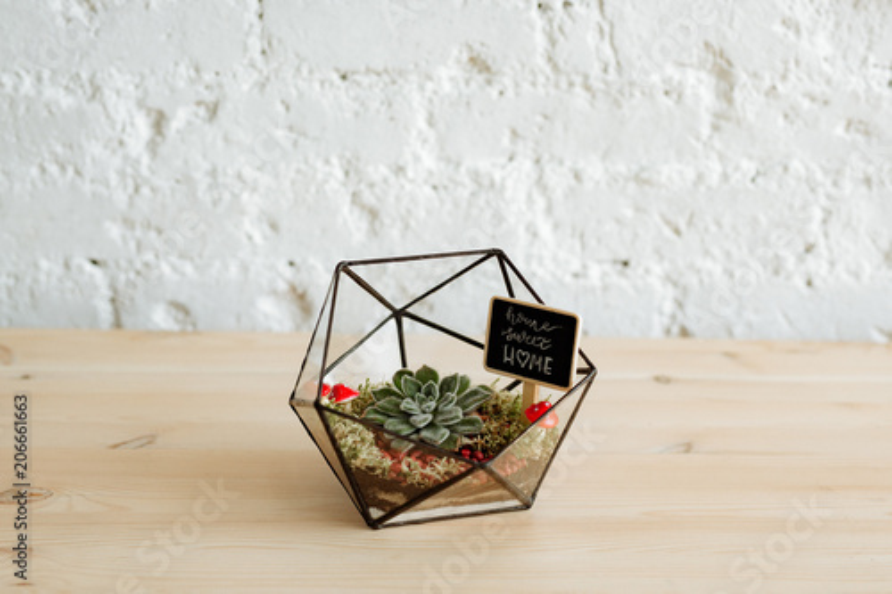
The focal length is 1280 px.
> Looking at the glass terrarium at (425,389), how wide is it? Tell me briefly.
Best guess: 182 mm.
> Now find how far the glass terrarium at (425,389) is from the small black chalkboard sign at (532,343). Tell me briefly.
Around 74 mm.
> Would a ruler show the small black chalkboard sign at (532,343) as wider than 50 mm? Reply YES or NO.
YES
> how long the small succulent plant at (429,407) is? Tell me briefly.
close to 74 mm
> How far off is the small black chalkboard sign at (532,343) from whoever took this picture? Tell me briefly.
Roughly 802 mm.
